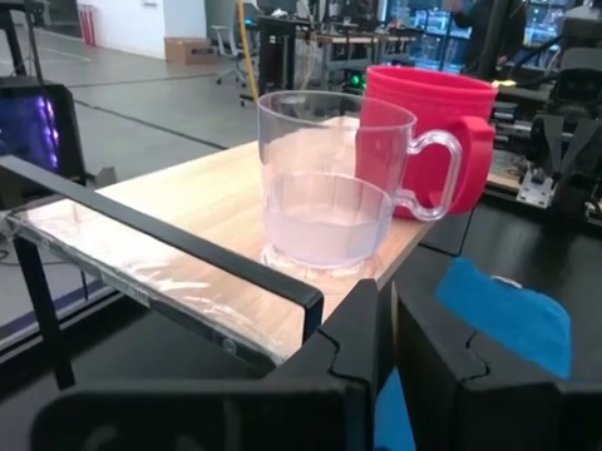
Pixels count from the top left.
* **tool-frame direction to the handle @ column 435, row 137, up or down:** up
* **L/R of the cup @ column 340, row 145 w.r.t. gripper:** left
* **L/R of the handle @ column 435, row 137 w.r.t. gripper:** right
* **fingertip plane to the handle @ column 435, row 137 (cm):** 9.4
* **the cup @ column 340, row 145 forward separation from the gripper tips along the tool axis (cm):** 6.8
